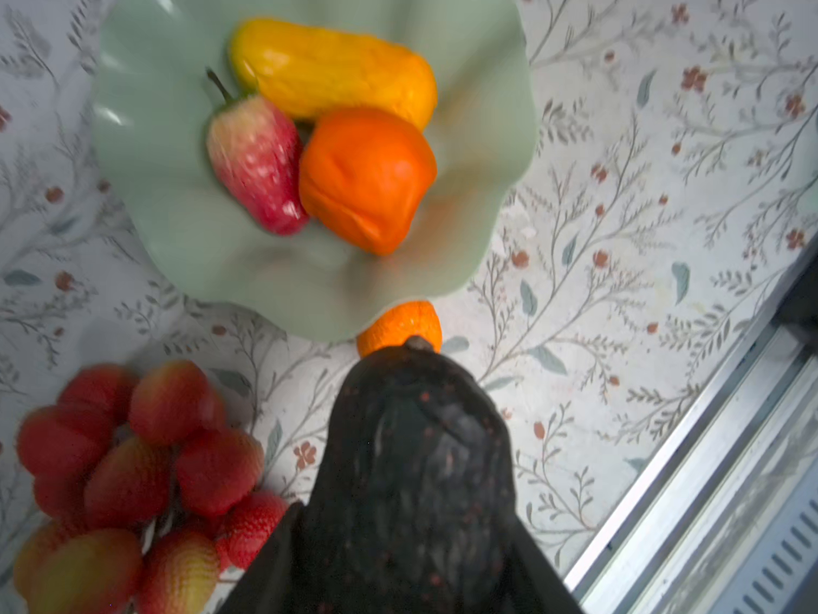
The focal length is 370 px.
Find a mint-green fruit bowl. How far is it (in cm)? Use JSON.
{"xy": [320, 288], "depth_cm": 21.1}
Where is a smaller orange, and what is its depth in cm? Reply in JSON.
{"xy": [410, 319], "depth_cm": 19.7}
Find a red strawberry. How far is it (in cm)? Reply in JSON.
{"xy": [248, 524], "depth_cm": 19.3}
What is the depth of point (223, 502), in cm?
17.4
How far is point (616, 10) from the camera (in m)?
0.26
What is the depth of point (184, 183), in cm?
20.2
